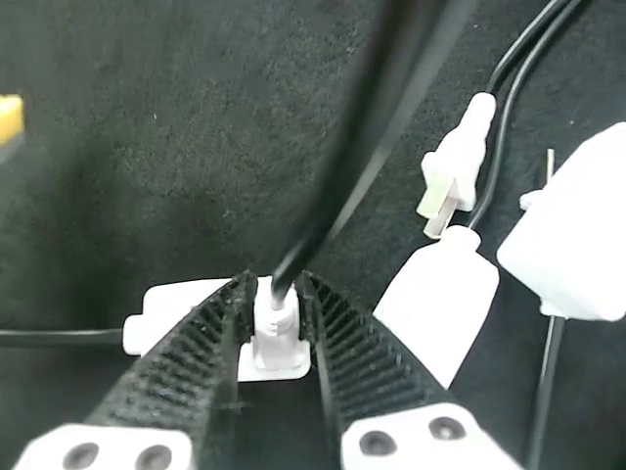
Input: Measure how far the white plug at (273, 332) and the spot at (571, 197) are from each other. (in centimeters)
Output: Roughly 8.8 cm.
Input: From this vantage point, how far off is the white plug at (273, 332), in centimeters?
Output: The camera is 12.1 cm from the white plug at (273, 332).
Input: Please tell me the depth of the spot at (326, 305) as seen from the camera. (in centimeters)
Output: Approximately 11.7 cm.
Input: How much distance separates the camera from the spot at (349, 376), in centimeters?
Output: It's about 9.2 cm away.
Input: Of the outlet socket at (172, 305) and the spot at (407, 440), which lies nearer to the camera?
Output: Closer: the spot at (407, 440)
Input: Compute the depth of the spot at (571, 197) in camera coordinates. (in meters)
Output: Estimated at 0.120 m.
